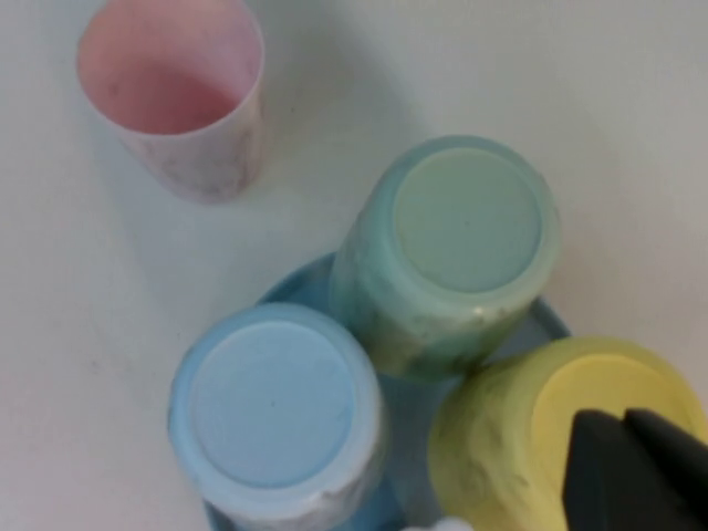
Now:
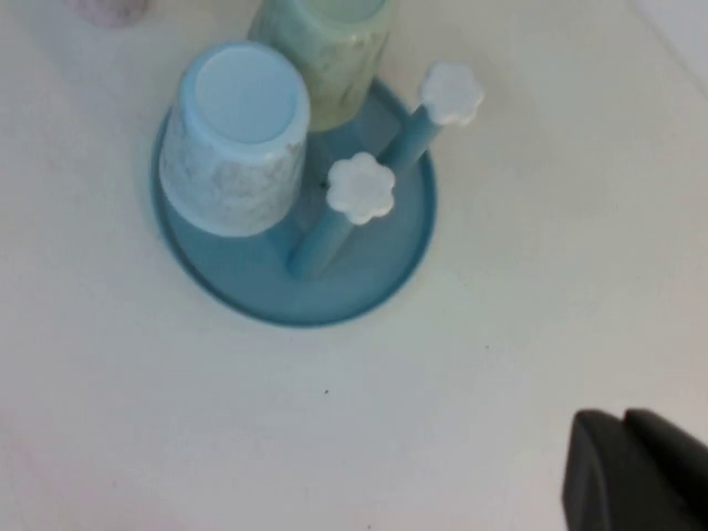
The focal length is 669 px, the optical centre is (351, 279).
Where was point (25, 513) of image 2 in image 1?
out of view
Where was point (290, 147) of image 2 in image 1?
[329, 496]
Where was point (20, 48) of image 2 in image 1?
[90, 219]
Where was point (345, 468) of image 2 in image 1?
out of view
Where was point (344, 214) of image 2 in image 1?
out of view
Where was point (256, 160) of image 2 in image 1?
[272, 509]
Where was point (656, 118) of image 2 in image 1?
out of view
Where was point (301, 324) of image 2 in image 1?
out of view
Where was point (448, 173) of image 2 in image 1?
hidden
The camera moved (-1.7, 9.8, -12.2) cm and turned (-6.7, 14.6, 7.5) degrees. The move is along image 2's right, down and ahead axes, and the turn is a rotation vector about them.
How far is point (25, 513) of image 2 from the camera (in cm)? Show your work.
In image 1: out of view, so can't triangulate
Depth by eye ≈ 36.8 cm
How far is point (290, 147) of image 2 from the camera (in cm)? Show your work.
In image 1: (329, 496)
Lens distortion: small
Corrected for the turn = (329, 496) rotated by (6.7, -14.6, -7.5) degrees = (181, 431)
Parallax in y = 431 - 147 = 284 px
Pixels from centre = 431 - 279 = 152 px
Depth = (focal length * move down - pixels from centre * move ahead) / parallax = (669 * 9.8 - 152 * (-12.2)) / 284 = (6556.2 - (-1854.4)) / 284 = 8410.6 / 284 = 29.6 cm
